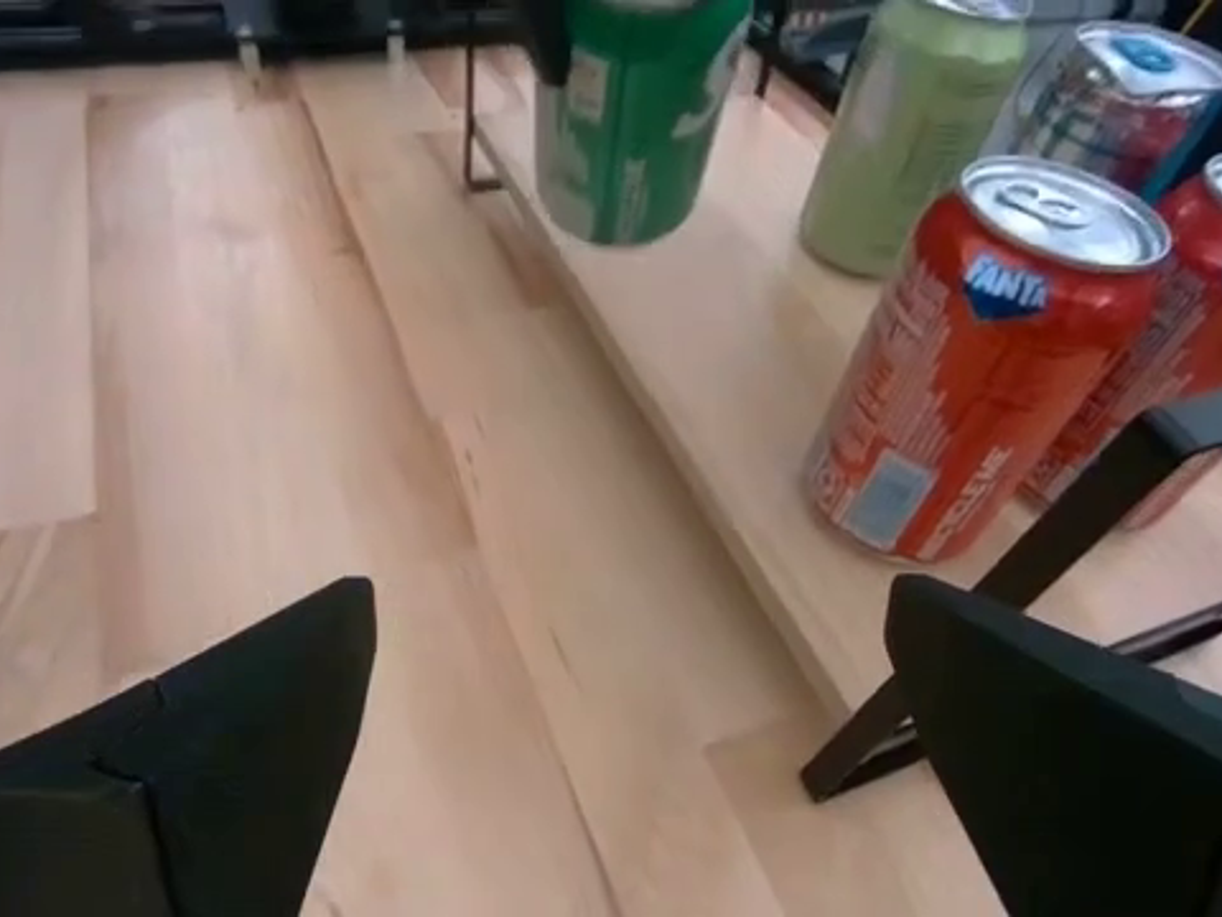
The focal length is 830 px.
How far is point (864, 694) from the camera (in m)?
0.253
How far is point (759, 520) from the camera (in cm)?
29.7
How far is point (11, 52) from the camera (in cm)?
55.1
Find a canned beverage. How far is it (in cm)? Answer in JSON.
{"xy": [1139, 85], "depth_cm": 27.0}
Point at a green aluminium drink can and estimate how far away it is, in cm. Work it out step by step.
Position in the image: (635, 105)
Endpoints: (557, 87), (710, 134)
Apparent span = √((710 − 557)² + (134 − 87)²) = 160 px
Physical span ≈ 5.1 cm
Distance from the camera = focal length × physical span / apparent span = 830 × 5.1 / 160 = 26.5 cm
